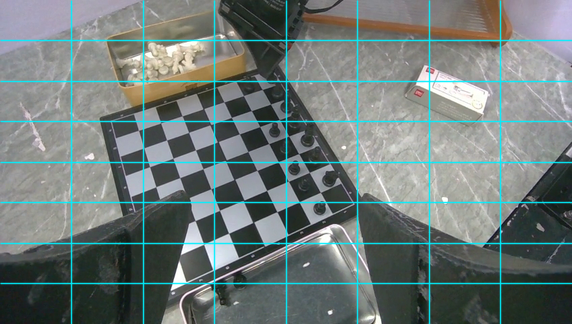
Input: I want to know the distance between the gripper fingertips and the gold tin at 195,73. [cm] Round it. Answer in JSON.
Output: {"result_cm": 35}
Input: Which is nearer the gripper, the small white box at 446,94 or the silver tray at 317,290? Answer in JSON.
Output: {"result": "silver tray"}
